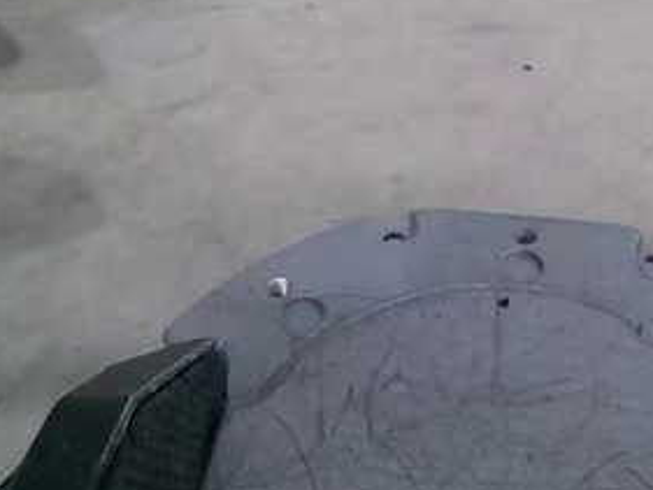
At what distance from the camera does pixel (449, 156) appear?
Roughly 17.4 centimetres.
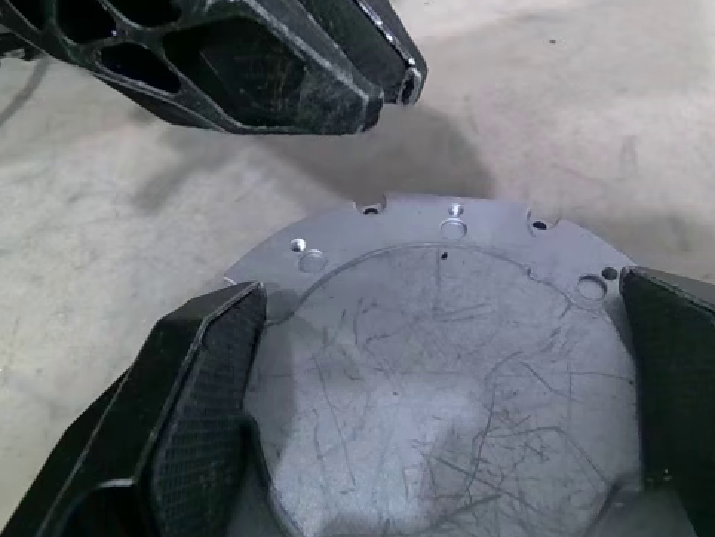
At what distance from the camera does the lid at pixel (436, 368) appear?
Roughly 9.4 centimetres.
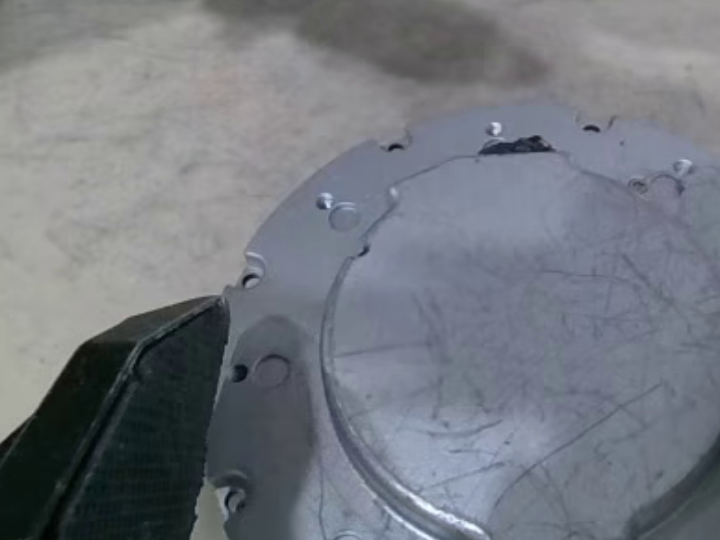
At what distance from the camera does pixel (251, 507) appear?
Roughly 9.5 centimetres.
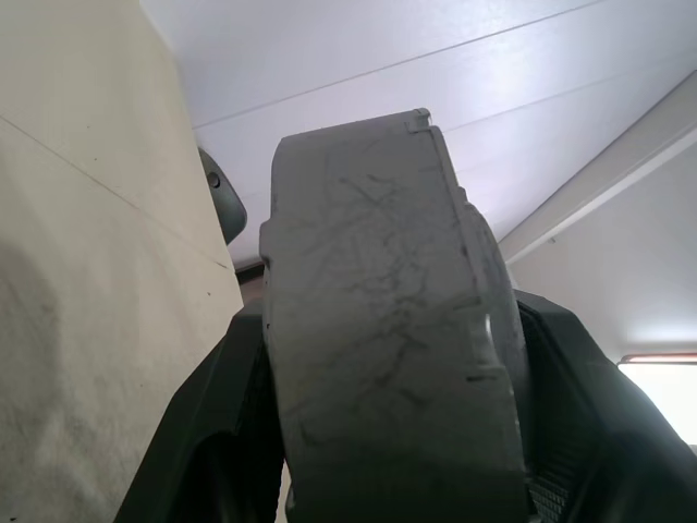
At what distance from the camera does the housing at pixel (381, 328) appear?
Roughly 6.5 centimetres.
